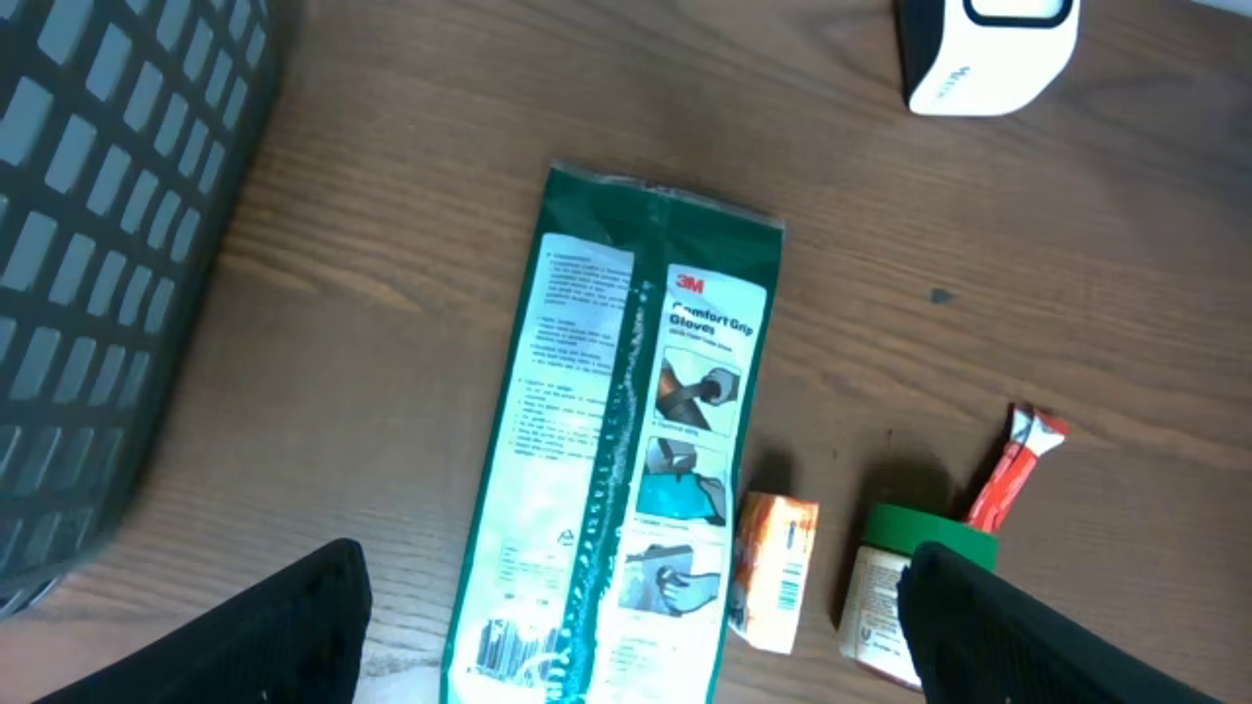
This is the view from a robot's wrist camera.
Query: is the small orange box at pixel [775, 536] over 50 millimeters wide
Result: No
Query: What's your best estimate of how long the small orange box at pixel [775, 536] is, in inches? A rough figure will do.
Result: About 3 inches
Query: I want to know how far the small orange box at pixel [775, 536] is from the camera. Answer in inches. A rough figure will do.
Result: About 13 inches
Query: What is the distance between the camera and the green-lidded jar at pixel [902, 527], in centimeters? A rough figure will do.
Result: About 35 centimeters
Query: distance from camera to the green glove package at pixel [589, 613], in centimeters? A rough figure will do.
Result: About 31 centimeters
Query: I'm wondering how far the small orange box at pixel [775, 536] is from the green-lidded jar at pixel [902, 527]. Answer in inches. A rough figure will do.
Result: About 3 inches
